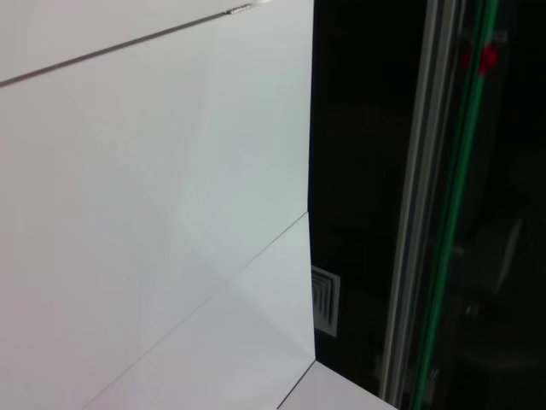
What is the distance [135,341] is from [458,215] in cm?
202.5

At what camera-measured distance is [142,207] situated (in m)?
0.580

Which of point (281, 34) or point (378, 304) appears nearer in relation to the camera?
point (281, 34)

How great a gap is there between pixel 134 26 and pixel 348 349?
2797 millimetres

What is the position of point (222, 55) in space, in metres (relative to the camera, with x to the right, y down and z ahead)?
(-0.054, -0.182, 0.627)

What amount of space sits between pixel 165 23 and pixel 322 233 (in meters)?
2.286

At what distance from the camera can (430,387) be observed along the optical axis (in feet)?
9.433

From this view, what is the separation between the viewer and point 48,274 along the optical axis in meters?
0.498

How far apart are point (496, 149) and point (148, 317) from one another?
6.203 ft

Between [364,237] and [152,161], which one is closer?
[152,161]

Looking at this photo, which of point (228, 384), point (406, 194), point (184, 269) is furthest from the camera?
point (406, 194)

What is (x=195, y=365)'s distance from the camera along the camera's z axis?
2.476 ft

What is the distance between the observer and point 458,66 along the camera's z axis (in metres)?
2.040

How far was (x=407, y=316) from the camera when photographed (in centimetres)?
258.4

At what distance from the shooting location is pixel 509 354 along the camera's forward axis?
8.606 ft

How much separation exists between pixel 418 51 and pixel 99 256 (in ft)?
6.123

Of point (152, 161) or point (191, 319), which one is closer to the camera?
point (152, 161)

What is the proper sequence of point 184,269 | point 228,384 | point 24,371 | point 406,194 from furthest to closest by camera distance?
point 406,194, point 228,384, point 184,269, point 24,371

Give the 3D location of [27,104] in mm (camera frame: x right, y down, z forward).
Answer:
(-200, -86, 438)

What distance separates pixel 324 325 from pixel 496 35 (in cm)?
182.1

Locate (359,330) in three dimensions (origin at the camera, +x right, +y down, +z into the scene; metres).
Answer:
(0.516, 0.688, 2.923)

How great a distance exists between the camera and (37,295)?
49.3cm

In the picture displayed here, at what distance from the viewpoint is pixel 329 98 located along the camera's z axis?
95.24 inches
